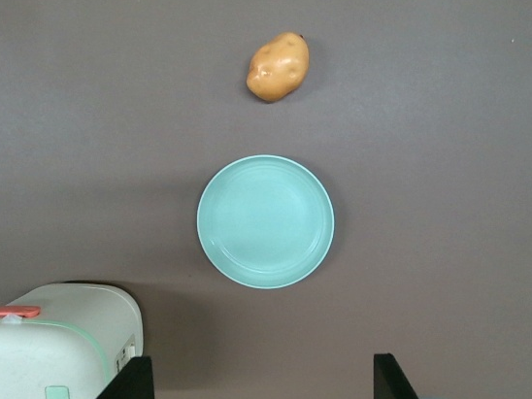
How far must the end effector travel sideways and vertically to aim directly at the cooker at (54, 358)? Left by 26.0 cm, down by 13.5 cm
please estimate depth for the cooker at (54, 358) 42.2 cm
